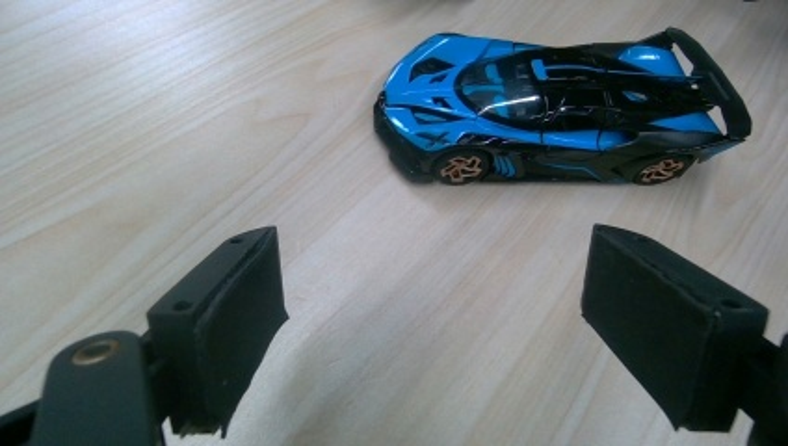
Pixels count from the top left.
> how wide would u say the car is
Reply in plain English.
Approximately 5.6 centimetres.
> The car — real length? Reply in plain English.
Estimated 15.4 centimetres.
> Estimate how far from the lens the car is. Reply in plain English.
Maybe 16.0 centimetres.
